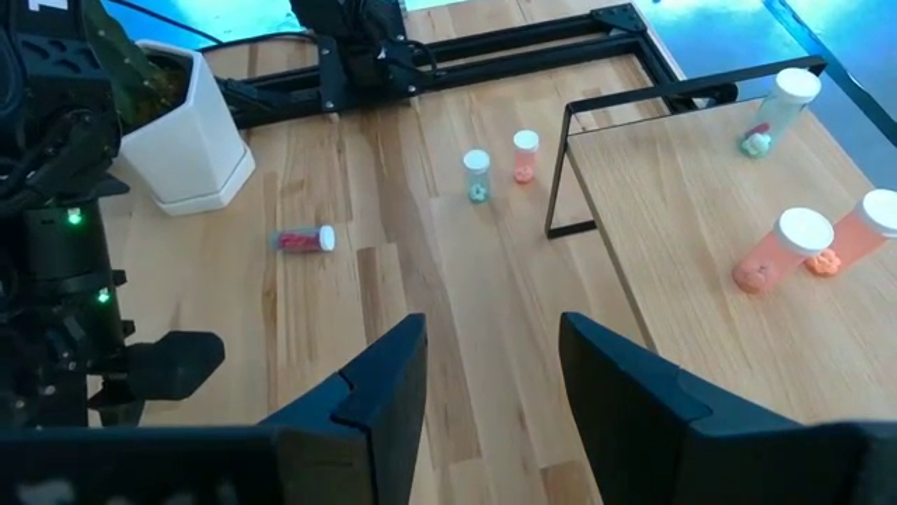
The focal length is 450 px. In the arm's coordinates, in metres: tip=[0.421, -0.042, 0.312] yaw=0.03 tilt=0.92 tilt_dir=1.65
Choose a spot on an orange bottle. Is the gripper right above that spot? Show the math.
Orange bottle: pixel (866, 226)
Going straight down, the gripper lands at: (500, 477)
Gap right in the picture ≈ 0.207 m
Gap up in the picture ≈ 0.103 m
Picture right, in the arm's axes = (cos(yaw), sin(yaw)) = (cos(0.03), sin(0.03)) = (1.000, 0.030)
Picture up, in the arm's axes = (-sin(yaw), cos(yaw)) = (-0.030, 1.000)
Move = gap right × picture right + gap up × picture up = 0.207 × (1.000, 0.030) + 0.103 × (-0.030, 1.000) = (0.204, 0.109) m
Goal = tip + move = (0.421, -0.042) + (0.204, 0.109) = (0.625, 0.067) m
Length of the move = √(0.204² + 0.109²) = 0.231 m
Lined up (within 0.02 m)? 0.231 ≥ 0.02, so no
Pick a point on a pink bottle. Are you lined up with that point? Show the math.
Pink bottle: pixel (799, 239)
Going straight down, the gripper lands at: (500, 477)
Gap right in the picture ≈ 0.163 m
Gap up in the picture ≈ 0.091 m
Picture right, in the arm's axes = (cos(yaw), sin(yaw)) = (cos(0.03), sin(0.03)) = (1.000, 0.030)
Picture up, in the arm's axes = (-sin(yaw), cos(yaw)) = (-0.030, 1.000)
Move = gap right × picture right + gap up × picture up = 0.163 × (1.000, 0.030) + 0.091 × (-0.030, 1.000) = (0.160, 0.096) m
Goal = tip + move = (0.421, -0.042) + (0.160, 0.096) = (0.581, 0.054) m
Length of the move = √(0.160² + 0.096²) = 0.187 m
Lined up (within 0.02 m)? 0.187 ≥ 0.02, so no
